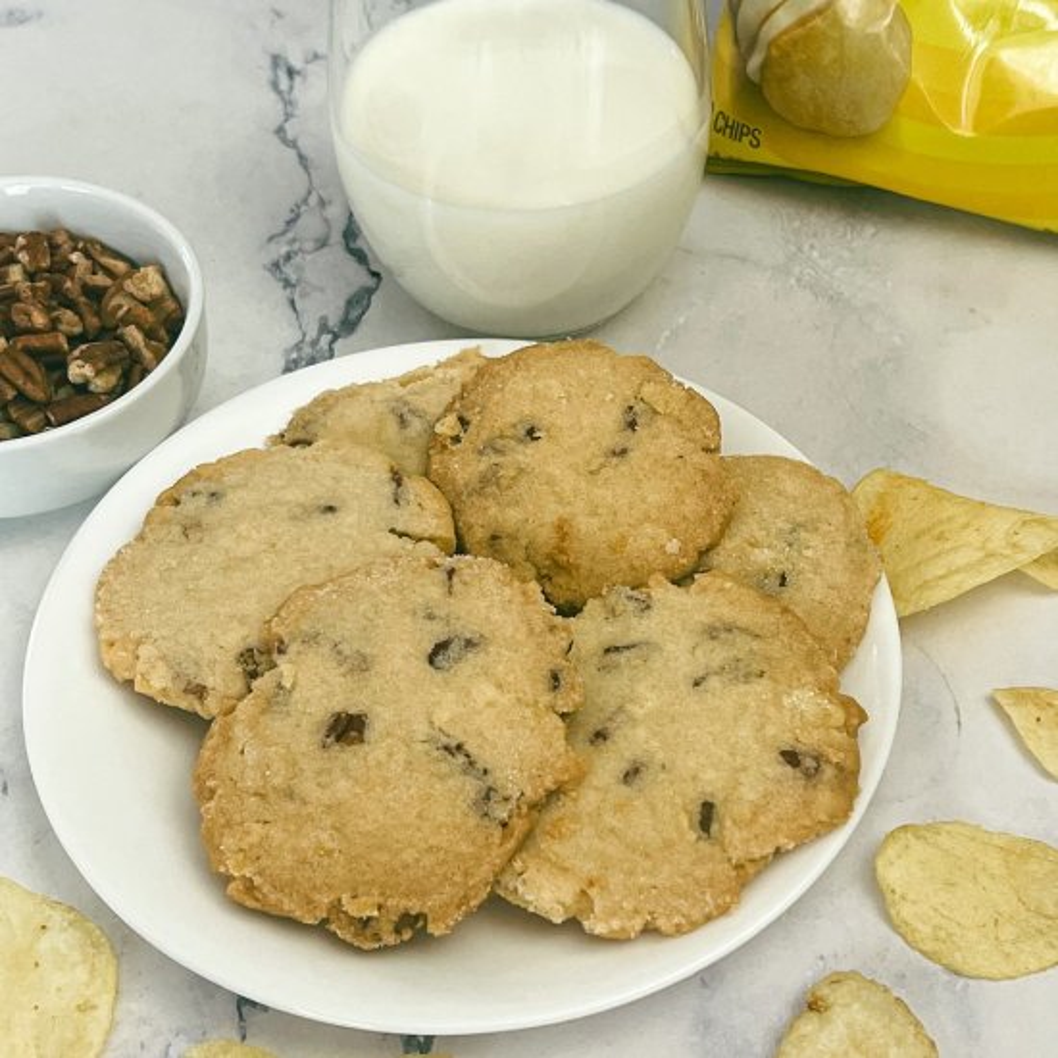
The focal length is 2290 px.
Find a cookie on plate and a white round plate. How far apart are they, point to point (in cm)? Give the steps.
Cookie on plate: pixel (391, 749), depth ≈ 48.8 cm
White round plate: pixel (308, 966), depth ≈ 47.3 cm
Gap across the image ≈ 4.6 cm
Depth gap = 48.8 - 47.3 = 1.5 cm
Distance = √(gap across the image² + depth gap²) = √(4.6² + 1.5²) = 4.8 cm
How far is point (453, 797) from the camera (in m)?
0.48
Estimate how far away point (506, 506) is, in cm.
54.4
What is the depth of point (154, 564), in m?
0.54
